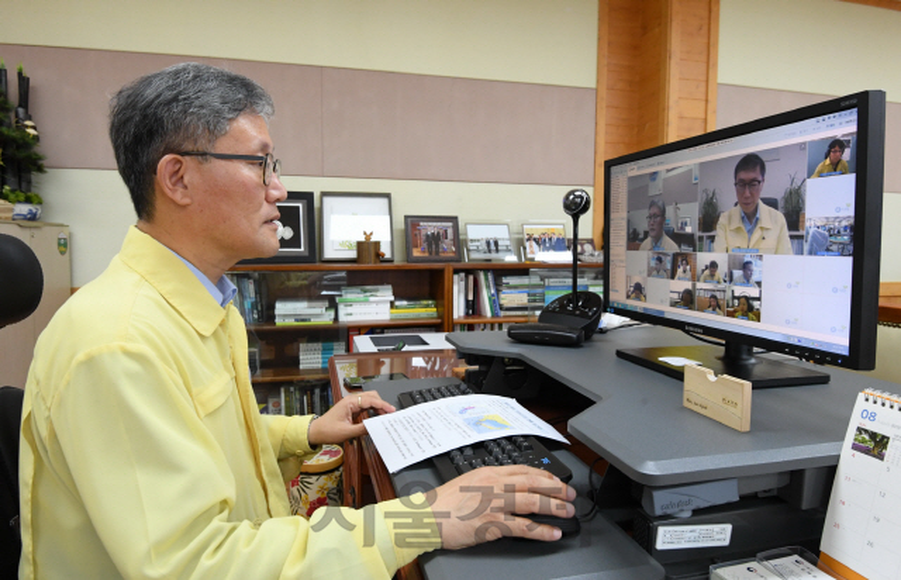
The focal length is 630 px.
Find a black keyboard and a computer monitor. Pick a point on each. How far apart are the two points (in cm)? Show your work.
Black keyboard: at (484, 448), depth ≈ 84.9 cm
Computer monitor: at (767, 263), depth ≈ 91.7 cm
Gap in the image plane ≈ 48.4 cm
Depth gap = 91.7 - 84.9 = 6.8 cm
Total distance = √(gap in the image plane² + depth gap²) = √(48.4² + 6.8²) = 48.9 cm
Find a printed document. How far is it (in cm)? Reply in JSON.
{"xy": [451, 427], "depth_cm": 92.6}
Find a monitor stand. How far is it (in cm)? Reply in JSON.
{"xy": [727, 363], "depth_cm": 103.8}
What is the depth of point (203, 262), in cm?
92.6
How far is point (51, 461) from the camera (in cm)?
73.0
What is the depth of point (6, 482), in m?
0.790
